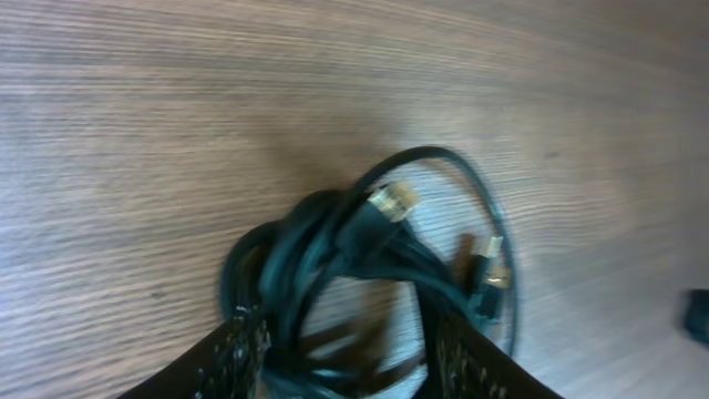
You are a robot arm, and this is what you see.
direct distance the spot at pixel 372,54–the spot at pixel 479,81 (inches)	3
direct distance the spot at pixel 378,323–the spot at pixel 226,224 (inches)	3
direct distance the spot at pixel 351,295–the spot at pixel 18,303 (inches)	5
